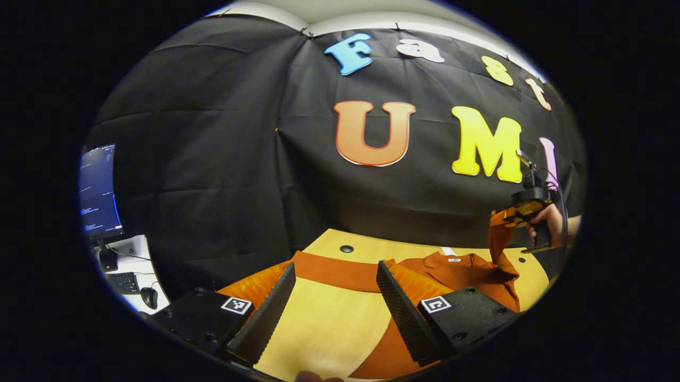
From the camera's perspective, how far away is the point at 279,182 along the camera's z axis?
69.8 cm

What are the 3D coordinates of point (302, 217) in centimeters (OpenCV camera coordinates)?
(-16.5, 11.8, 75.2)

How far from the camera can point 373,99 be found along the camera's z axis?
549mm

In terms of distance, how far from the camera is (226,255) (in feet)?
1.780

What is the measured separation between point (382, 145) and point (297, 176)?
1.237ft

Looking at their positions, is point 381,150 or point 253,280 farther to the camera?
point 381,150

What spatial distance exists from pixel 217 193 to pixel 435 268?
0.805 metres

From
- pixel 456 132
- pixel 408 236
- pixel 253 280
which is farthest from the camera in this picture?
pixel 408 236

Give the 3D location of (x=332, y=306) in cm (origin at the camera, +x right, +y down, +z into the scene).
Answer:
(-1.3, 26.6, 28.2)

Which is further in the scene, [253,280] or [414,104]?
[414,104]

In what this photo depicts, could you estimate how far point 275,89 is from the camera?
59.4cm

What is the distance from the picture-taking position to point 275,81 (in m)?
0.578

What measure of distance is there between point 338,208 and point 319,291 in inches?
15.73

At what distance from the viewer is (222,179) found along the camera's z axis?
52.0 cm

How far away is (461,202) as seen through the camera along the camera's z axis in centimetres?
48.4

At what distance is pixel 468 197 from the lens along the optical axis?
470 mm

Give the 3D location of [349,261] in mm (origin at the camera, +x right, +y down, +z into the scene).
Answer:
(34, 241, 499)

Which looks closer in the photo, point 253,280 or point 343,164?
point 253,280

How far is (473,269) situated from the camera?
1.264ft

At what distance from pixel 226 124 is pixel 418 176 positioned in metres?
0.736

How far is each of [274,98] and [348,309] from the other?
0.881m

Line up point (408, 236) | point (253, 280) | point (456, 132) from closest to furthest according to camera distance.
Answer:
point (253, 280) < point (456, 132) < point (408, 236)

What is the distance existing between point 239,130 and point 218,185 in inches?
9.93
